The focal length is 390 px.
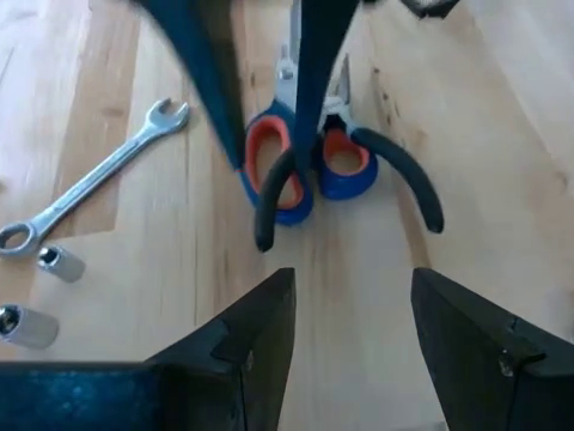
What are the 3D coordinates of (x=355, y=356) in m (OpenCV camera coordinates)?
(0.033, 0.067, 0.182)

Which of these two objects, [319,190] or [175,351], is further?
[319,190]

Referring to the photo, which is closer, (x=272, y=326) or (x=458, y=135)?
(x=272, y=326)

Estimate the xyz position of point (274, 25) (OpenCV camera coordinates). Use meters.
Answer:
(-0.009, -0.152, 0.312)

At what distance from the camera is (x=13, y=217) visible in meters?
0.253

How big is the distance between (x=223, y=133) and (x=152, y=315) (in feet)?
0.353

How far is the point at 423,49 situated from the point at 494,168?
0.367 feet

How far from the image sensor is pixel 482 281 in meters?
0.189

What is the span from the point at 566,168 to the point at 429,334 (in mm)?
189

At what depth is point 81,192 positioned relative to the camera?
25.0 cm

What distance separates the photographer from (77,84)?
0.308 meters

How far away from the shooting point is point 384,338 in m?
0.184

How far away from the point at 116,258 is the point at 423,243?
0.564ft

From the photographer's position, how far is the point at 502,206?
0.208m

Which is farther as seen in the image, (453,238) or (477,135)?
(477,135)

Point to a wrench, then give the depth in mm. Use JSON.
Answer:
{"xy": [90, 180], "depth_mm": 253}

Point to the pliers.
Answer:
(409, 170)

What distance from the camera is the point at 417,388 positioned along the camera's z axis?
0.171m

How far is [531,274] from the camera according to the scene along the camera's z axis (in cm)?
18.7
